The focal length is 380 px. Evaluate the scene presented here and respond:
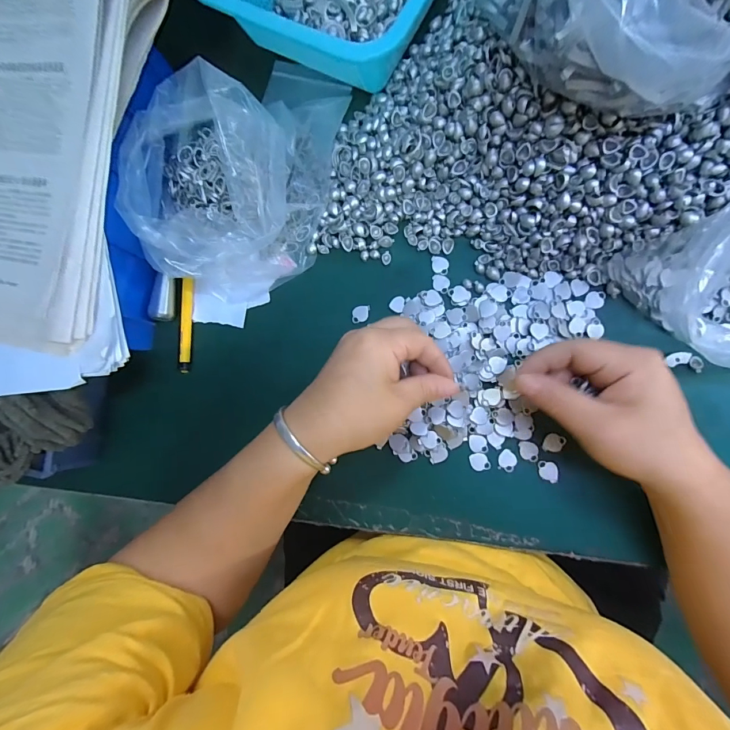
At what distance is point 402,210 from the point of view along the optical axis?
31.9 centimetres

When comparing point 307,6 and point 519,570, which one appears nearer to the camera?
point 519,570

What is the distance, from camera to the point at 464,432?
30.2 centimetres

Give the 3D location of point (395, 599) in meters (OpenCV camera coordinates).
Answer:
(0.016, 0.123, 0.201)

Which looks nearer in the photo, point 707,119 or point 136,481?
point 707,119

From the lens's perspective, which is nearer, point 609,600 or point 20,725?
point 20,725

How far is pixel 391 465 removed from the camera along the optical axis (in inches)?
12.24

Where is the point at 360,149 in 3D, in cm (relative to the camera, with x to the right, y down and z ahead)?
(-0.4, -18.0, 31.9)

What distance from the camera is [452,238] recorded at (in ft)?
1.036

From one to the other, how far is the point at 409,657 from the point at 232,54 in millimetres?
494

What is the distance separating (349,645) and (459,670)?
0.181ft

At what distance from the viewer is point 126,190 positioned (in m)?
0.284

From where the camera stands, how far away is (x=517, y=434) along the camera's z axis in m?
0.296

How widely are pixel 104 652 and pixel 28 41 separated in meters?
0.368

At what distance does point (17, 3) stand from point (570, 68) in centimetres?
36.7

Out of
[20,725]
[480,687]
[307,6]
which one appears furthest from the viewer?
[307,6]

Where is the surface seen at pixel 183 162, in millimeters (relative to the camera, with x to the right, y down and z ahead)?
(-155, -173, 326)

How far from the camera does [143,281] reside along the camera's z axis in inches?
12.97

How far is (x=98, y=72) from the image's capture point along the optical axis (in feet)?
0.804

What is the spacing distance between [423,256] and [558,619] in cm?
26.4

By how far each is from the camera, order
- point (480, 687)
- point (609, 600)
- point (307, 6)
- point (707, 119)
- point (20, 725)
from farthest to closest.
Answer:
point (609, 600)
point (307, 6)
point (707, 119)
point (480, 687)
point (20, 725)

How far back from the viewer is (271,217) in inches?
11.87

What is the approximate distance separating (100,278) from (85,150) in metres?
0.082
